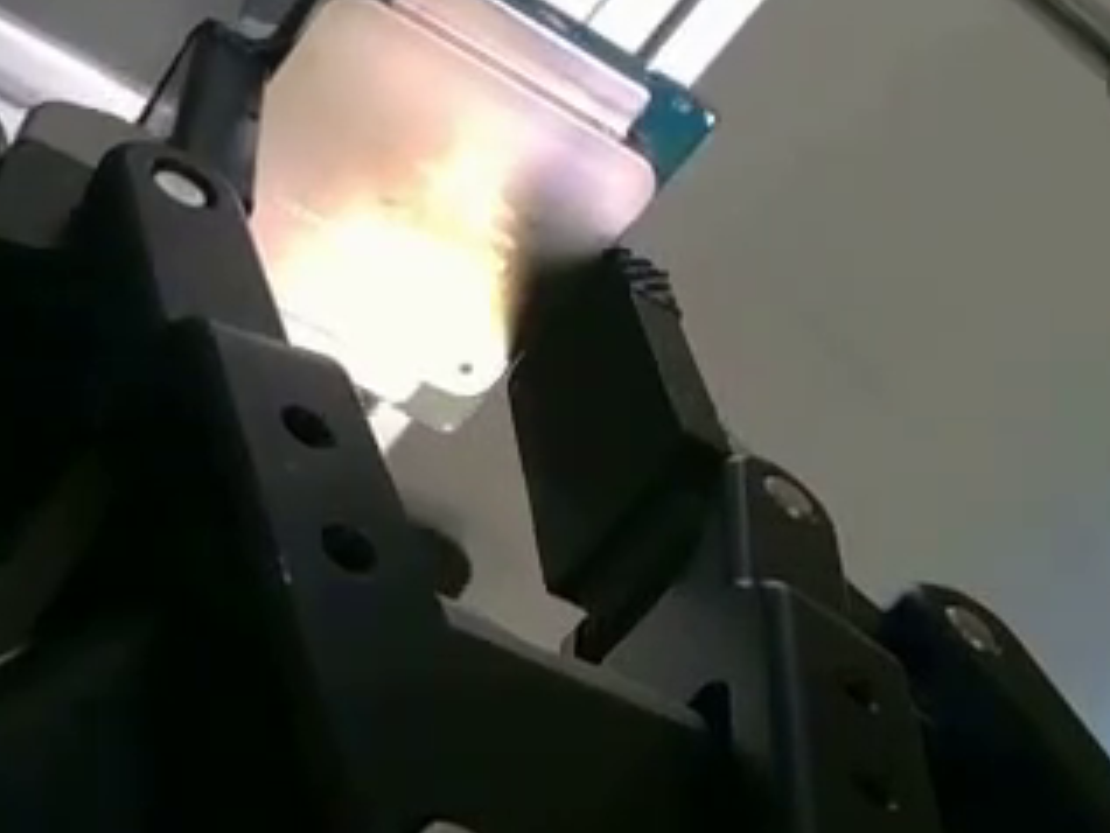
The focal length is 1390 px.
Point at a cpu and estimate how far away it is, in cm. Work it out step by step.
Location: (449, 159)
Edges: (256, 66), (547, 255)
Span in pixels = sqrt((547 - 256)^2 + (255 - 66)^2) = 347 px
Real span: about 3.7 cm
Distance from the camera = focal length * real span / span in pixels = 1390 * 3.7 / 347 = 14.8 cm
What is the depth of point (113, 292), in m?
0.099
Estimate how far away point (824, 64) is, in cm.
126.9
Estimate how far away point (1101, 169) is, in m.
1.331
